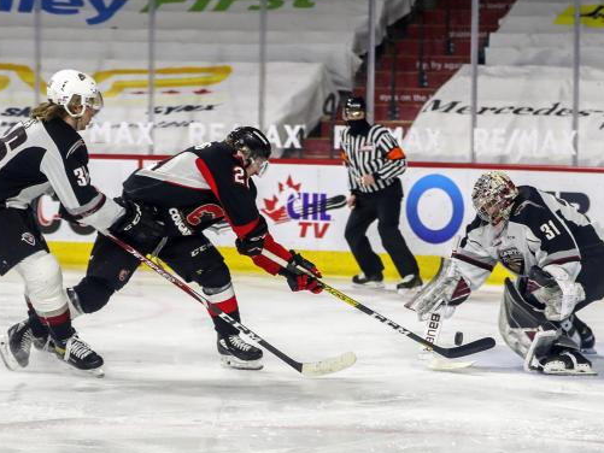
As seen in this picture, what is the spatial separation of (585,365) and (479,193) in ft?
2.74

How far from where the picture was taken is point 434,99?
59.5 feet

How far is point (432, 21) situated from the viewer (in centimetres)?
2073

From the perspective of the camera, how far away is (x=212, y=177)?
9629 millimetres

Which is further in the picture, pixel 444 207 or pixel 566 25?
pixel 566 25

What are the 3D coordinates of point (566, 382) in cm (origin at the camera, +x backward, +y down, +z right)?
(-998, 54, 92)

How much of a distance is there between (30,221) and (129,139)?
8.15 m

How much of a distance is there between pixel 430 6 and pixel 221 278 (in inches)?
438

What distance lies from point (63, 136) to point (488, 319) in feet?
14.3

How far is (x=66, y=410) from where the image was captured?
28.6 feet

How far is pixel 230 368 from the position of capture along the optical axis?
10.4 m

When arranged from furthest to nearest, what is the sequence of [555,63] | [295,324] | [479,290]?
[555,63] → [479,290] → [295,324]

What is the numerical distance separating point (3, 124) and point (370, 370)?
8.72m

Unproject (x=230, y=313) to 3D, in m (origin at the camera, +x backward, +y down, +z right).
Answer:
(-10.25, 0.31, -0.25)

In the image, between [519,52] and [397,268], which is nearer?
[397,268]

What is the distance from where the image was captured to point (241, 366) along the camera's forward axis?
1032cm

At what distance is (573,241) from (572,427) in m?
1.68

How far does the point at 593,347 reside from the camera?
11.5m

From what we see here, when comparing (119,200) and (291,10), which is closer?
(119,200)

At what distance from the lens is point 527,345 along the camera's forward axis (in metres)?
10.4

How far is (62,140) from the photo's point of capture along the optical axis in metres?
9.32

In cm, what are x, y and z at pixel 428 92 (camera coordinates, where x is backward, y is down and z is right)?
(-1884, -89, 83)

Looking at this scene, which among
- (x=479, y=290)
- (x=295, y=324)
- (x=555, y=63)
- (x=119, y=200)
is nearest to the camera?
(x=119, y=200)
